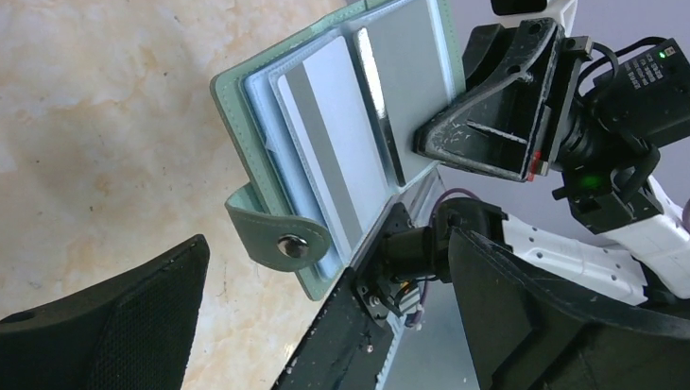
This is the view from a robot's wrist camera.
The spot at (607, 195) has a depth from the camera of 333 mm.
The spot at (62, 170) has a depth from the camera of 243 mm.
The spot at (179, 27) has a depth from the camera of 347 mm.
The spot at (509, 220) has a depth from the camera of 478 mm.
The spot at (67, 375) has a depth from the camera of 67 mm.
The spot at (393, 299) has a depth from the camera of 518 mm.
